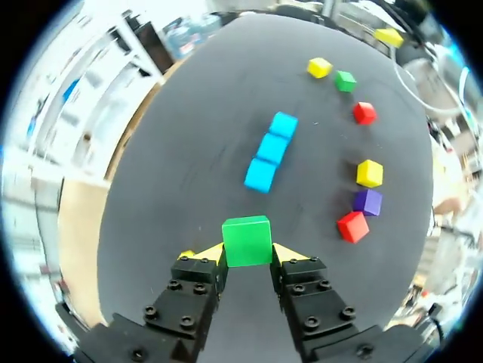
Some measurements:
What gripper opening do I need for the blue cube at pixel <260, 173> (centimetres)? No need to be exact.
3 centimetres
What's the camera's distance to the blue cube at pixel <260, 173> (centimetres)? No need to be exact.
19 centimetres
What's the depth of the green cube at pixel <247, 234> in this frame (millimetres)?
100 millimetres
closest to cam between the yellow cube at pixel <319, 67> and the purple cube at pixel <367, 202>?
The purple cube
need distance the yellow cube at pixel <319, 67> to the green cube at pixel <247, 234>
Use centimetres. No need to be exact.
31 centimetres
